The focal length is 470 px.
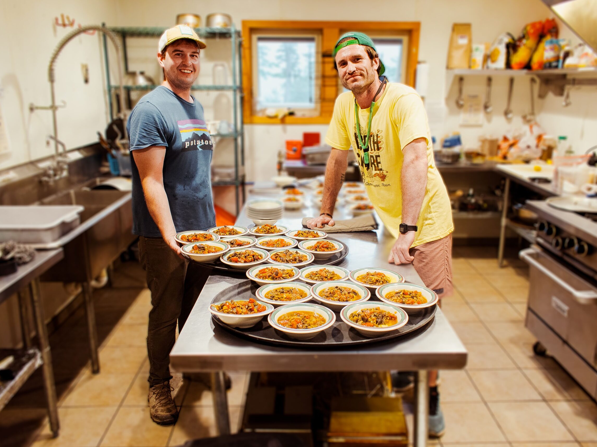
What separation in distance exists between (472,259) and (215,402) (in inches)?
161

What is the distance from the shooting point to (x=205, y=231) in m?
1.02

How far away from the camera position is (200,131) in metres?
0.90

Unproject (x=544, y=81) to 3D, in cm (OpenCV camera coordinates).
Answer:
(263, -153, 503)

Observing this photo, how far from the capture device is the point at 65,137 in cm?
357

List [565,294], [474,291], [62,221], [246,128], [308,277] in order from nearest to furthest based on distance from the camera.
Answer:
[308,277] < [62,221] < [565,294] < [474,291] < [246,128]

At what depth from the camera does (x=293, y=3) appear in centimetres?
489

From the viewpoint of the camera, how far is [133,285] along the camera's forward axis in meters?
4.33

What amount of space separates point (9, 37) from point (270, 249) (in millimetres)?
2641

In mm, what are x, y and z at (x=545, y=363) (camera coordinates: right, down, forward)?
(1652, 937, 3139)

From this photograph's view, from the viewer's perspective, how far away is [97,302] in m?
4.00

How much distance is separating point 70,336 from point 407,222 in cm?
307

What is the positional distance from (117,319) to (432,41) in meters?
4.15

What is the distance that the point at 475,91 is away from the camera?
5.25 metres

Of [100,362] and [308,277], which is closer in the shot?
[308,277]

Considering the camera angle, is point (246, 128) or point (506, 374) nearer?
point (506, 374)

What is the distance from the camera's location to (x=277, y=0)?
4.88 meters

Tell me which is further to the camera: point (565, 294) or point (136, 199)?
point (565, 294)

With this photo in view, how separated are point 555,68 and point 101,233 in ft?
14.2

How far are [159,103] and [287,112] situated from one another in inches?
174

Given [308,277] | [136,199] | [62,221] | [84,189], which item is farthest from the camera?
[84,189]

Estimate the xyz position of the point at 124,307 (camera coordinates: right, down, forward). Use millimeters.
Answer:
(-1455, 699, 3948)

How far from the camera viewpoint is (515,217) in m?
4.73
